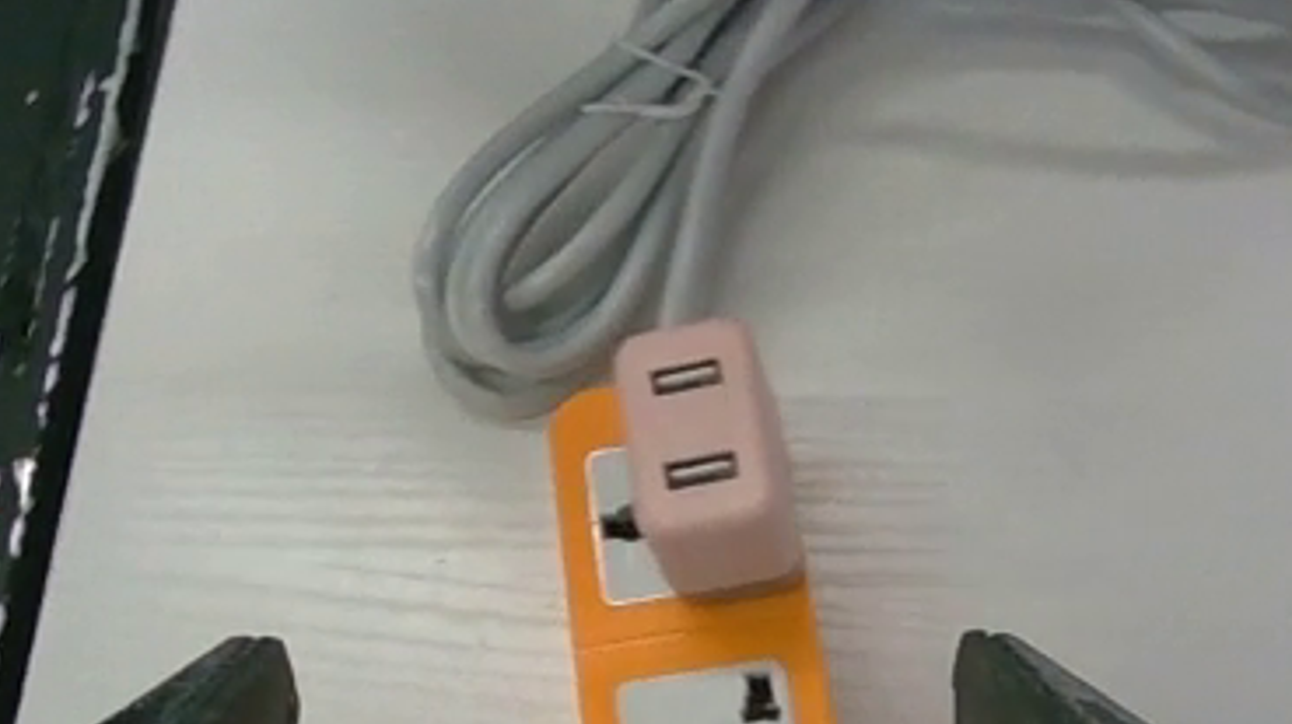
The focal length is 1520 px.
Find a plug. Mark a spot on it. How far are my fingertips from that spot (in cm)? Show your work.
Where the fingertips would meet: at (617, 662), depth ≈ 15.0 cm
Plug: at (698, 400), depth ≈ 26.4 cm
Ahead = object depth − fingertip depth = 26.4 − 15.0 = 11.4 cm
Right of the fingertips ≈ 1.3 cm
Down from the fingertips ≈ -3.3 cm
Total distance = √(ahead² + right² + down²) = √(11.4² + 1.3² + (-3.3)²) = 11.9 cm
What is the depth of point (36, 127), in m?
0.398
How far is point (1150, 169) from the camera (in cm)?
35.4
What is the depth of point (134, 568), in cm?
35.4
